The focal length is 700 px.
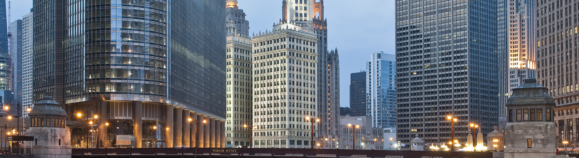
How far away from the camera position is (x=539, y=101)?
237ft

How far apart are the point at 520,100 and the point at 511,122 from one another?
2748 millimetres

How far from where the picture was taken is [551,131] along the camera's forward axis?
7244 centimetres

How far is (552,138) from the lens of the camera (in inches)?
2849

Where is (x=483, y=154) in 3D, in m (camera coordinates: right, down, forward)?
(21.48, 8.34, 77.88)

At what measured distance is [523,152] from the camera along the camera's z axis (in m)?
73.4

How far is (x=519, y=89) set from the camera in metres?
73.9

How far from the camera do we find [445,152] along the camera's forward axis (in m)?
78.6

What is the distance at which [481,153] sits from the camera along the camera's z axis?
77.4 metres

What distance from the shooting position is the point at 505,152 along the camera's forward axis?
74.5 metres

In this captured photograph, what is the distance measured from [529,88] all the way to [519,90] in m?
1.23

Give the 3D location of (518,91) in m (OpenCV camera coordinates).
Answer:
(24.14, 1.32, 74.25)

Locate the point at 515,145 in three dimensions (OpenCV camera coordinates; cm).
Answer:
(2371, 701, 7369)

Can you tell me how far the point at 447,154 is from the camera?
78812 millimetres

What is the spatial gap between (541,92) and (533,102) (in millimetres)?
1328

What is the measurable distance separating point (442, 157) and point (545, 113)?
12.0 meters

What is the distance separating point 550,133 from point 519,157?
13.3 ft

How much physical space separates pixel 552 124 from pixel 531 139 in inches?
103
